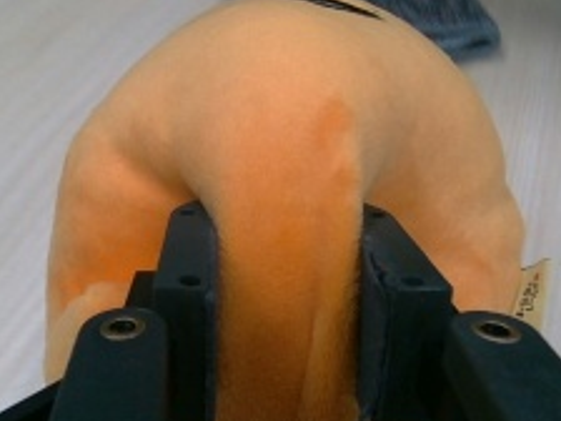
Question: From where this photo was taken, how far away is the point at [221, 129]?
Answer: about 3.7 in

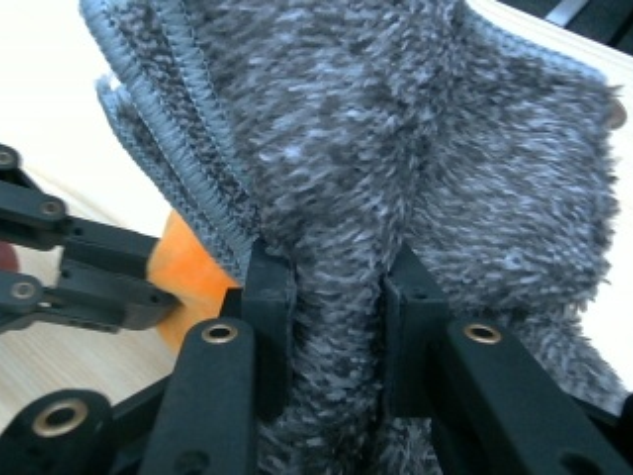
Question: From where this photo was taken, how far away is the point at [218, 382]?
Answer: about 2.2 in

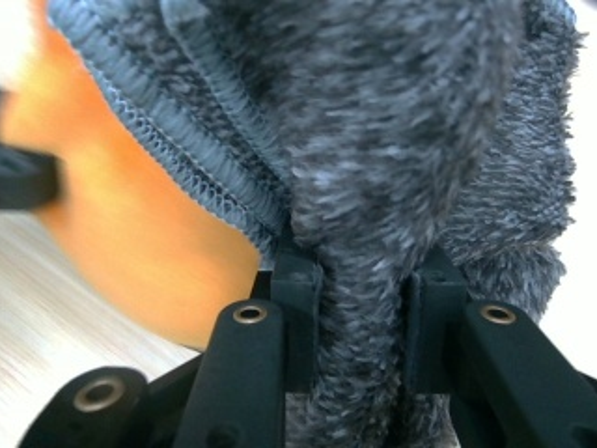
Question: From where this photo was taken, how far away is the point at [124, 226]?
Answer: about 4.5 in

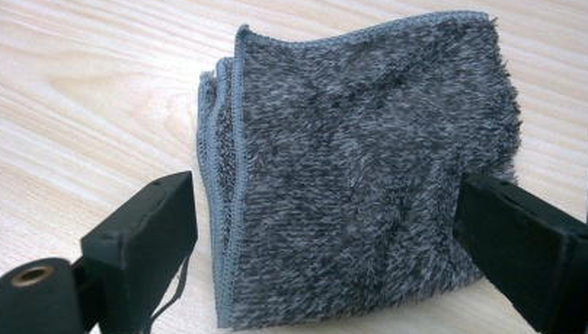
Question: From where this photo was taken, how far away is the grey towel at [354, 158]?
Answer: about 6.0 in

